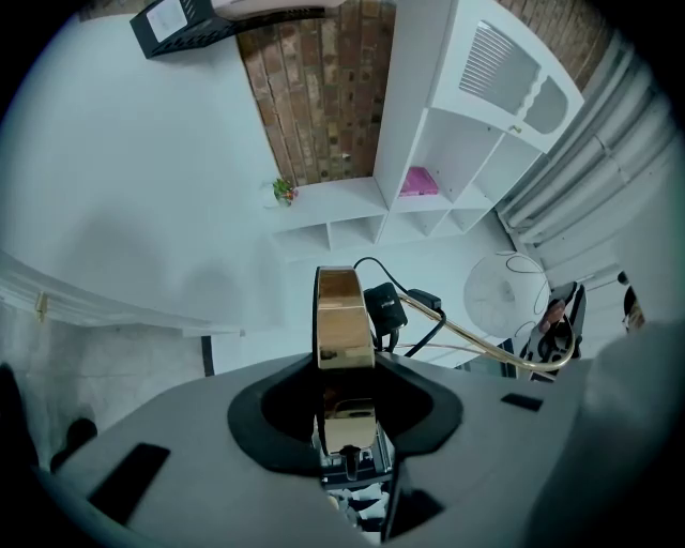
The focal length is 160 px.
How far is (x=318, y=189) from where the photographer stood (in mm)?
662

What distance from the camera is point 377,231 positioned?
0.78 m

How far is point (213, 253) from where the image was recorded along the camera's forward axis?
301mm

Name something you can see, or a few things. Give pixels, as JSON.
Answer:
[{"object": "wire globe shade", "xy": [503, 294]}]

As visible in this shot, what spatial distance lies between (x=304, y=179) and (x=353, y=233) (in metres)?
0.39

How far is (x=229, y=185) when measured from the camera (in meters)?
0.35

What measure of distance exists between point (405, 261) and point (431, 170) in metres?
0.57

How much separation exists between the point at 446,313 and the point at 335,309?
1.12m

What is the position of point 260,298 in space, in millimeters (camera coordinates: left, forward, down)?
(290, 522, 91)

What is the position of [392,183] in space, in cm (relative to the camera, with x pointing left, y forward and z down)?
(-17.8, 53.9, -32.7)

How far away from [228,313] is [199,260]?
14.7 centimetres

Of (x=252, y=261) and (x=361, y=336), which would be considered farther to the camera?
(x=252, y=261)

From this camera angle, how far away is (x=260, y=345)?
0.84 m

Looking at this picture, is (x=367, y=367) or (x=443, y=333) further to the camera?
(x=443, y=333)

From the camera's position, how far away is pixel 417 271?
102.6 centimetres

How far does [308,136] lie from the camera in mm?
535

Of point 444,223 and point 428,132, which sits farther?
point 444,223

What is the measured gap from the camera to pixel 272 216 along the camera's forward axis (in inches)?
24.18
